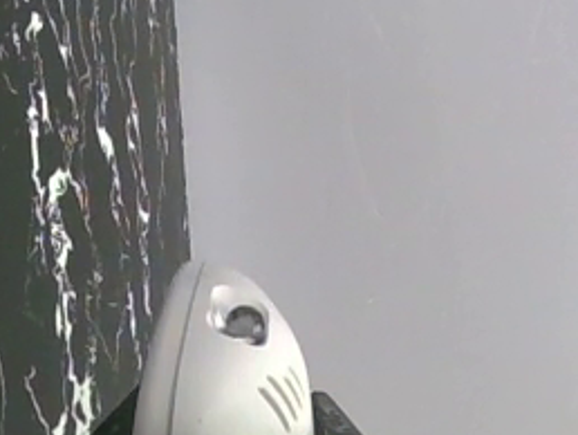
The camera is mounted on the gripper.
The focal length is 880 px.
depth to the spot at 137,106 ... 58.0 centimeters.
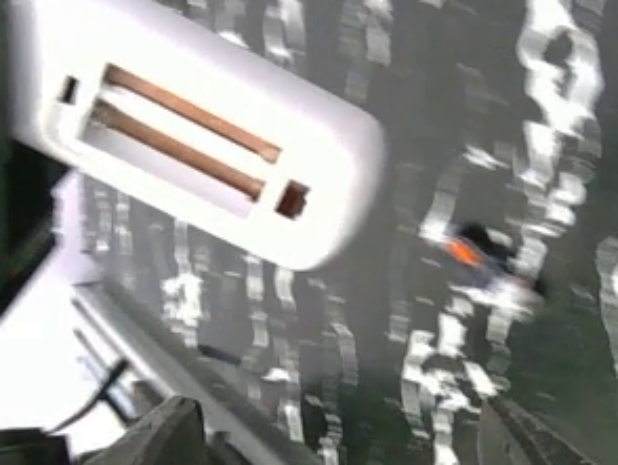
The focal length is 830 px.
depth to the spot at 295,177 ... 19.6 centimeters.
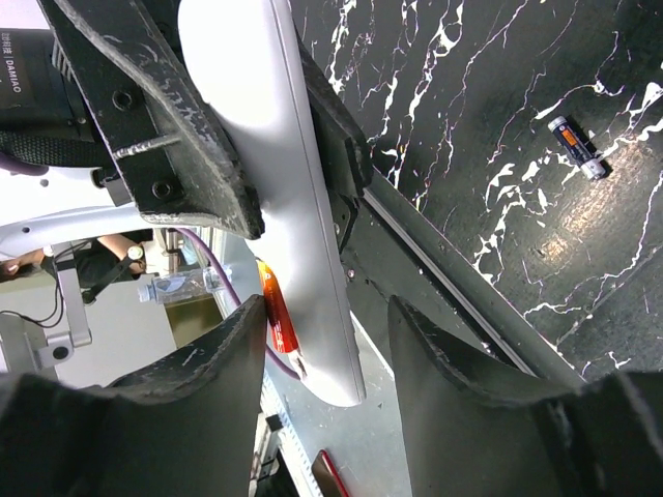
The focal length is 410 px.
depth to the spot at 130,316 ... 233.3 centimeters.
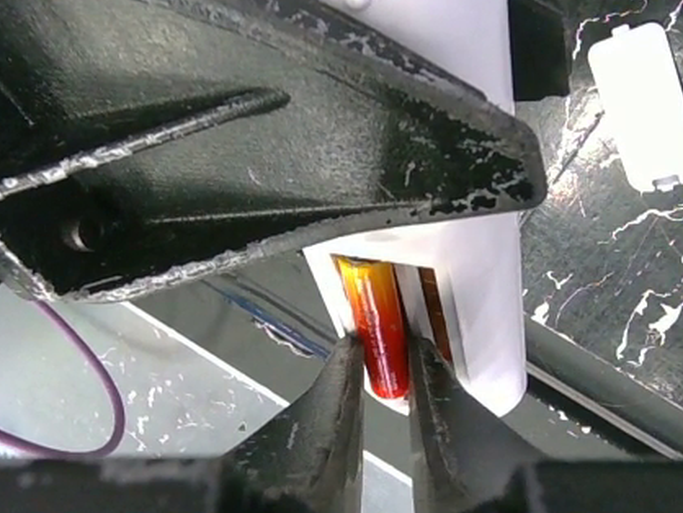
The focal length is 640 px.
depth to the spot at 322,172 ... 9.1 centimeters.
